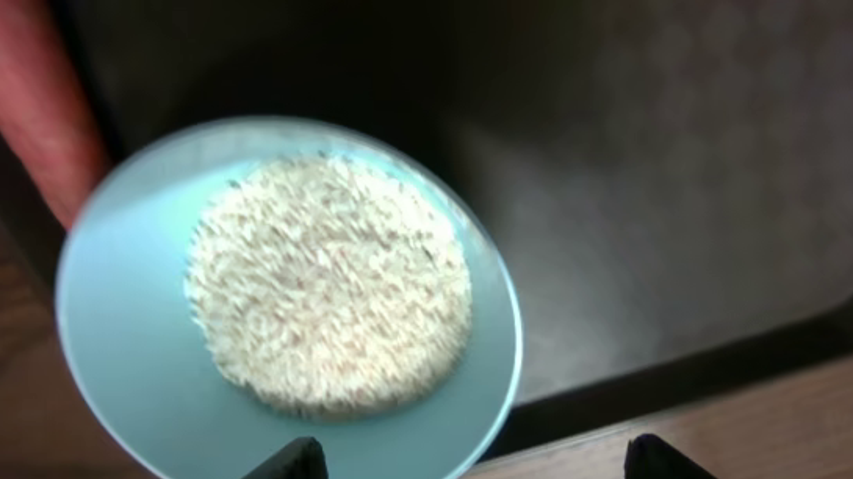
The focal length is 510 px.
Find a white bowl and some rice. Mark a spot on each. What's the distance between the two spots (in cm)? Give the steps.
White bowl: at (144, 409), depth ≈ 14.7 cm
Rice: at (332, 282), depth ≈ 16.3 cm
Difference across the image ≈ 6.3 cm
Depth difference = 16.3 − 14.7 = 1.6 cm
Straight-line distance = √(difference across the image² + depth difference²) = √(6.3² + 1.6²) = 6.5 cm
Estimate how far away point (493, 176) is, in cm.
16.5
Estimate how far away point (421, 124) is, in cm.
15.8
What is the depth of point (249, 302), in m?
0.164
